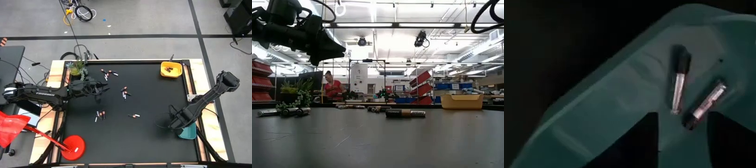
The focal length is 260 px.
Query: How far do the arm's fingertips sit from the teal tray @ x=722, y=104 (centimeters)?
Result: 7.2
